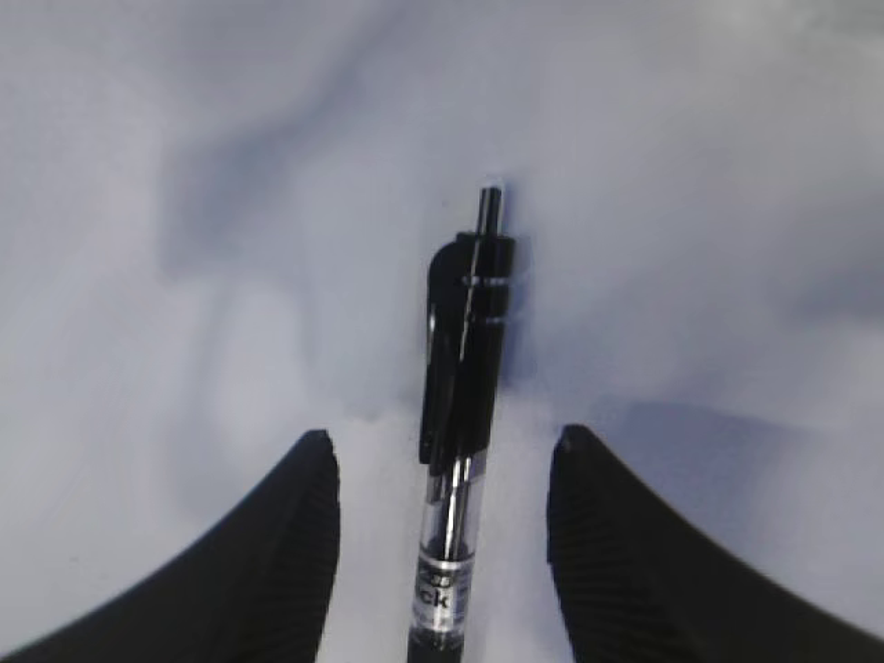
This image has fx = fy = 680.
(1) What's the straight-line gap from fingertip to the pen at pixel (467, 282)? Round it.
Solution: Close to 3cm.
